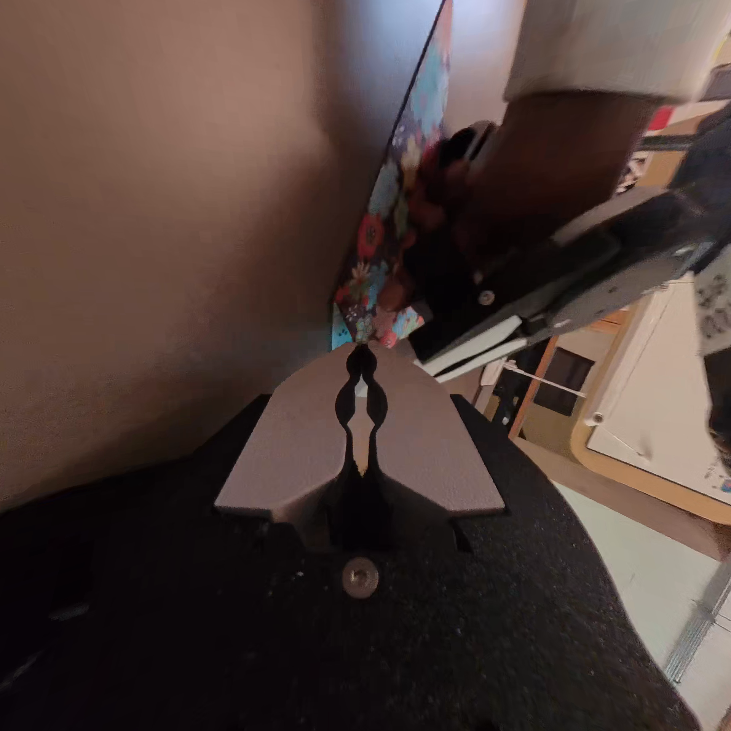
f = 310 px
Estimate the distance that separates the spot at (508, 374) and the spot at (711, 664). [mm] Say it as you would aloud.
Four thousand seventy-eight millimetres
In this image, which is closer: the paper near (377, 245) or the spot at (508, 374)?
The paper near (377, 245)
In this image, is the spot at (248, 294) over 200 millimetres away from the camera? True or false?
False
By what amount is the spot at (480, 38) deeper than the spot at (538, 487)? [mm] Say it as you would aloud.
Eighty-three millimetres
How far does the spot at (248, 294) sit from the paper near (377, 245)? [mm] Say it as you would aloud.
Sixty-nine millimetres
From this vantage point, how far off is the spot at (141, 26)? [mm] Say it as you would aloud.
Sixty millimetres
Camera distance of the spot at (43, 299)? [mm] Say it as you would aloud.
Sixty-three millimetres
